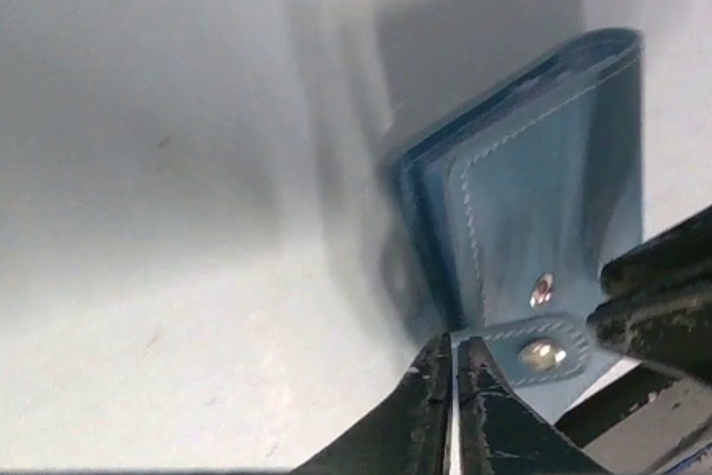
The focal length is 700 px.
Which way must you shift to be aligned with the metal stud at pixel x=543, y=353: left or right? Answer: Right for the metal stud at pixel x=543, y=353.
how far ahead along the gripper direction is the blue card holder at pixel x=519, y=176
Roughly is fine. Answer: The blue card holder at pixel x=519, y=176 is 4 cm ahead.
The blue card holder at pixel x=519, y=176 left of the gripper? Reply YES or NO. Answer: NO
